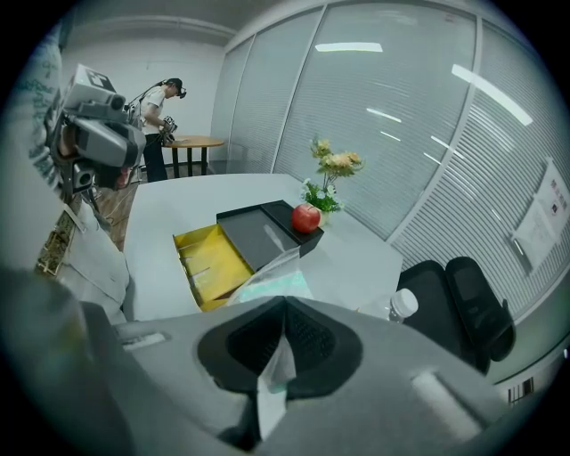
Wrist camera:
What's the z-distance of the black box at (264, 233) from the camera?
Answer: Depth: 0.356 m.
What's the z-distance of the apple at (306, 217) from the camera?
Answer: Depth: 0.343 m.
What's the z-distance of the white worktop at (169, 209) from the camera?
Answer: Depth: 0.397 m.
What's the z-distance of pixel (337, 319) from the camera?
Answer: Depth: 0.065 m.
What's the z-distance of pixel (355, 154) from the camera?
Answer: Depth: 0.457 m.
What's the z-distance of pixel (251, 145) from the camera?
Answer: Depth: 1.409 m.
